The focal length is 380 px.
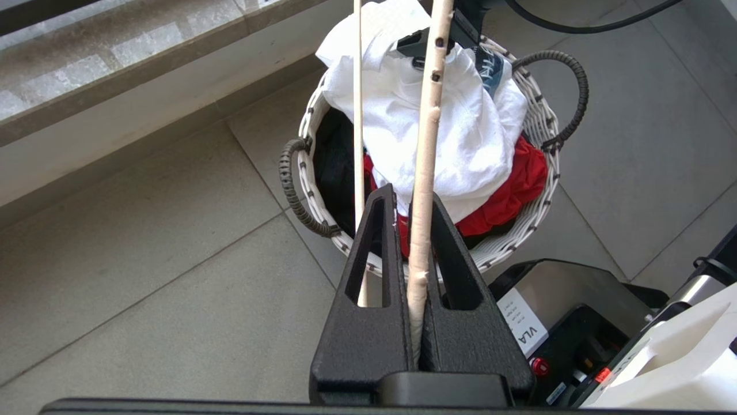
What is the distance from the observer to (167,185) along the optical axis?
0.74 m

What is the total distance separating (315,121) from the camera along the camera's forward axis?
1.664 feet

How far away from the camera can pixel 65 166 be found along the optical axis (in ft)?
2.04

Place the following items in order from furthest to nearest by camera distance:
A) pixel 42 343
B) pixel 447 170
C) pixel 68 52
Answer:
pixel 42 343 → pixel 68 52 → pixel 447 170

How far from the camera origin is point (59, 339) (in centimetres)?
66.0

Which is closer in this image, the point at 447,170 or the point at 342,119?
the point at 447,170

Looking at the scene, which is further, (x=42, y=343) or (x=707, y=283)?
(x=42, y=343)

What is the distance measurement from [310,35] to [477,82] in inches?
16.59

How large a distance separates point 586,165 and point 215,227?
890mm

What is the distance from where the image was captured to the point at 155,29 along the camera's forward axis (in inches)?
20.50

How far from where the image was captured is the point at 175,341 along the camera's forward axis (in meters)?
0.70

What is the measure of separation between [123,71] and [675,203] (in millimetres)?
1251

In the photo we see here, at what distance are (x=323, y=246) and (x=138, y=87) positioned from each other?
16.57 inches

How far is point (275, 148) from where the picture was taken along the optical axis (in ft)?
2.61

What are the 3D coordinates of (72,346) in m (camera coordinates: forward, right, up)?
(0.663, -0.519, -0.240)

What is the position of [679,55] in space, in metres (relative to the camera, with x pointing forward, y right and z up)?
(1.080, 0.899, 0.446)

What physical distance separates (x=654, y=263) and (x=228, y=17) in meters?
1.09

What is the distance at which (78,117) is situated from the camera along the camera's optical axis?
538 mm

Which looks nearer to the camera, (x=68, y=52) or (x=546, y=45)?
(x=68, y=52)

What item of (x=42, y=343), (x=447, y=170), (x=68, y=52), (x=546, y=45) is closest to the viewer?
(x=447, y=170)

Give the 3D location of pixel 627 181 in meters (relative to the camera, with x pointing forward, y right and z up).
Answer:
(0.966, 0.672, 0.075)

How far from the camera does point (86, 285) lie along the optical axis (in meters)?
0.68

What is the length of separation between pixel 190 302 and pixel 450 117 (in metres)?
0.59
